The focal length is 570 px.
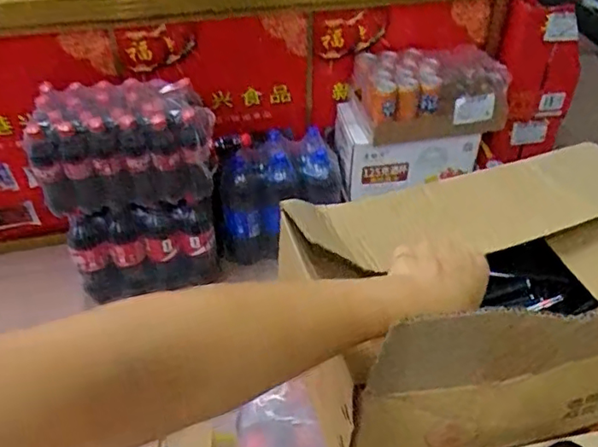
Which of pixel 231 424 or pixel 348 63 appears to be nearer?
pixel 231 424

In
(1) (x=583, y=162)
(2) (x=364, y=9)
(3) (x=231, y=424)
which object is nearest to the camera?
(1) (x=583, y=162)

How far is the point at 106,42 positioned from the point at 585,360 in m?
1.102

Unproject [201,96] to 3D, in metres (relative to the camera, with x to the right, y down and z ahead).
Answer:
(-0.225, -0.292, 1.319)

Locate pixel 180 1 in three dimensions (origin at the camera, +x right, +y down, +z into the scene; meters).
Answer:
(-0.236, -0.445, 1.147)

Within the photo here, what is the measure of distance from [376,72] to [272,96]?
25.0 cm

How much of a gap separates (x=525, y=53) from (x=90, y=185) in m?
1.055

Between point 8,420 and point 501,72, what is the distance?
50.73 inches

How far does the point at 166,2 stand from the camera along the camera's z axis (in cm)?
111.0

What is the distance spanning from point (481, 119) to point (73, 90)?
882 millimetres

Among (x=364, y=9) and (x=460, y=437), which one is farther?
(x=364, y=9)

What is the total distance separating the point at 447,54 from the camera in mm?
1305

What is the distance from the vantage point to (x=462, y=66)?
1.287 meters

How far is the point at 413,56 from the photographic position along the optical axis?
1.327 m

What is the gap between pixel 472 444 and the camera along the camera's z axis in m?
0.424

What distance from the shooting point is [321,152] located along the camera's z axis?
4.568ft

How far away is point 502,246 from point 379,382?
0.212 metres

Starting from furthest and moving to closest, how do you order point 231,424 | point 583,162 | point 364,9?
point 364,9, point 231,424, point 583,162

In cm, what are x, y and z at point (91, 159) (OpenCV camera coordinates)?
(-39.5, -12.3, 109.5)

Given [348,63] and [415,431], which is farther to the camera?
[348,63]

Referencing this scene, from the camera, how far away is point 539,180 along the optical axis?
567mm

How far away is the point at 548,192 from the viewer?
55.9cm

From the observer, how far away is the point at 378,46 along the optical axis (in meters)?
1.383
